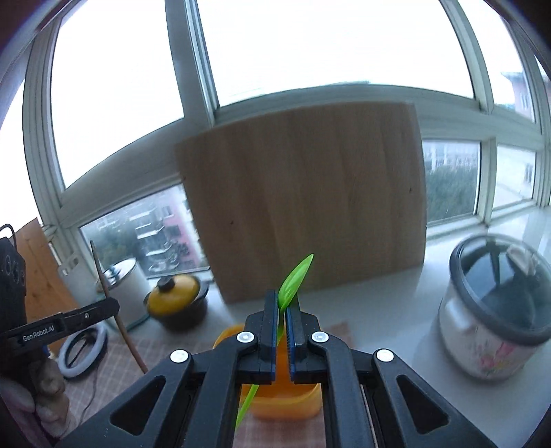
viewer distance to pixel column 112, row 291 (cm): 43.3
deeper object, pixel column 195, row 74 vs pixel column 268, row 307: pixel column 195, row 74
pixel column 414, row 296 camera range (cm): 39.9
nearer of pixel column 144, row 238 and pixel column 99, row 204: pixel column 99, row 204
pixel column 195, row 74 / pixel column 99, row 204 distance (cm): 47.2
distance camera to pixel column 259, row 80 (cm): 41.2
